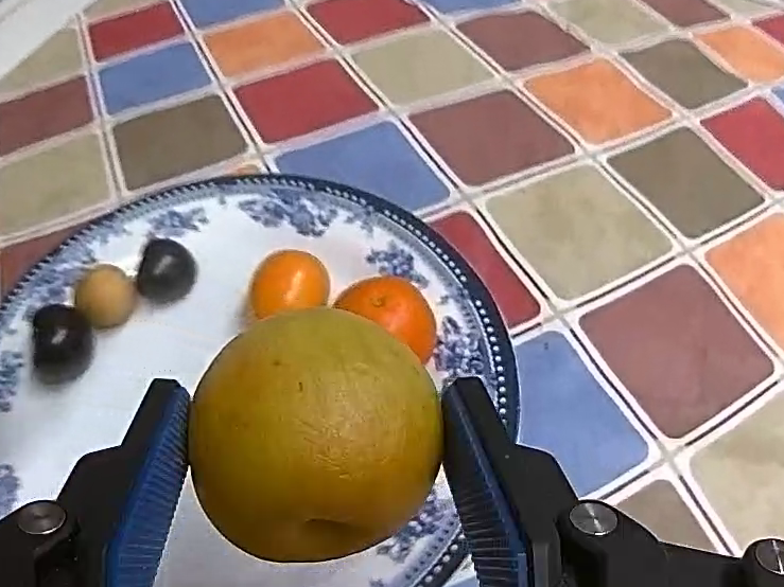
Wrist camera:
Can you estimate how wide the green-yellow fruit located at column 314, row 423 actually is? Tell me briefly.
The green-yellow fruit located at column 314, row 423 is approximately 0.045m in width.
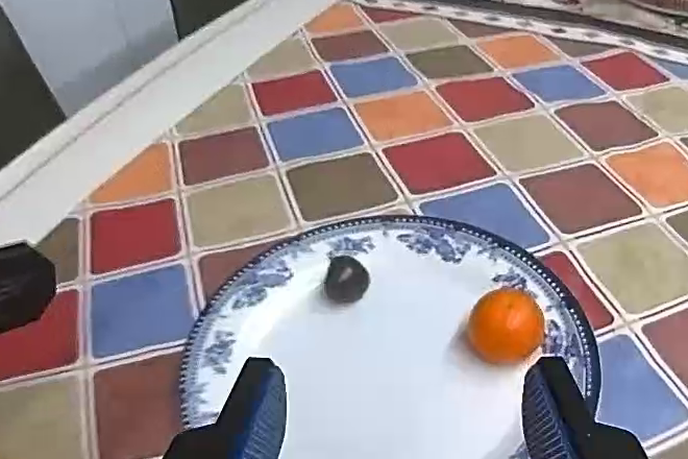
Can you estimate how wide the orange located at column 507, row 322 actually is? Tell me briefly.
The orange located at column 507, row 322 is approximately 0.038m in width.
